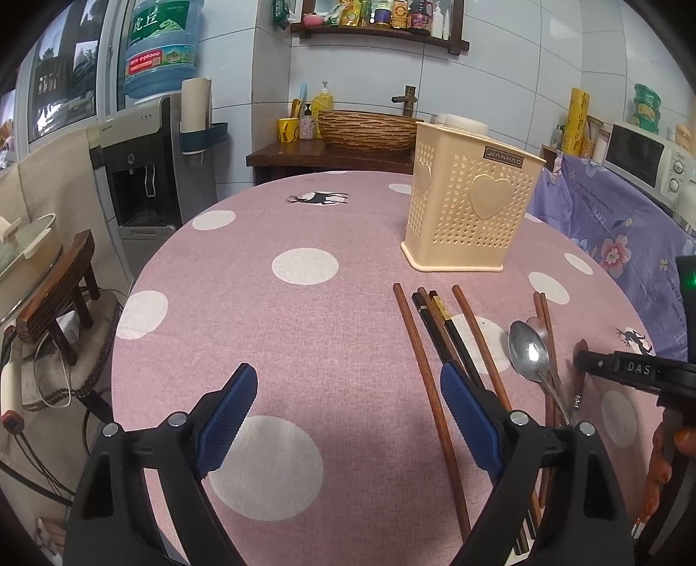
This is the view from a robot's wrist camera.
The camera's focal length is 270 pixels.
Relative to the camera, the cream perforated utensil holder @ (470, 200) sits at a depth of 238 mm.
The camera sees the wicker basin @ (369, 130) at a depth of 716 mm.
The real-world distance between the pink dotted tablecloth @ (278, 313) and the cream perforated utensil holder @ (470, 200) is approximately 214 mm.
